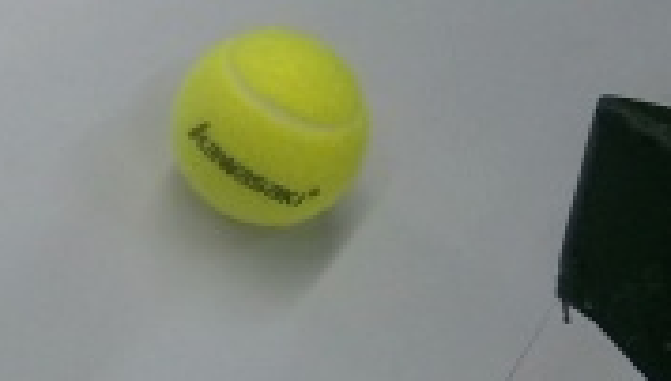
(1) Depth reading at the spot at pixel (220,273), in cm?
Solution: 27.9
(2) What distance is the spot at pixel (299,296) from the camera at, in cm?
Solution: 28.3
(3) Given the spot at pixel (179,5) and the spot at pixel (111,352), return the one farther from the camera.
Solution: spot at pixel (179,5)
